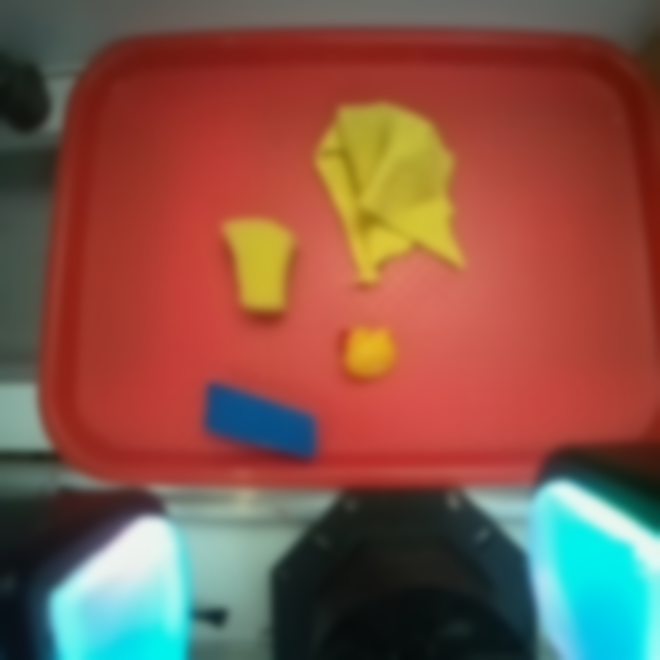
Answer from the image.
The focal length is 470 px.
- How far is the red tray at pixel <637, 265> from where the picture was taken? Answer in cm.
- 30.6 cm
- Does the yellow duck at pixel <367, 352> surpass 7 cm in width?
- no
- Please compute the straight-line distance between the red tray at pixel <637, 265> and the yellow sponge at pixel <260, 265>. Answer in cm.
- 24.9 cm
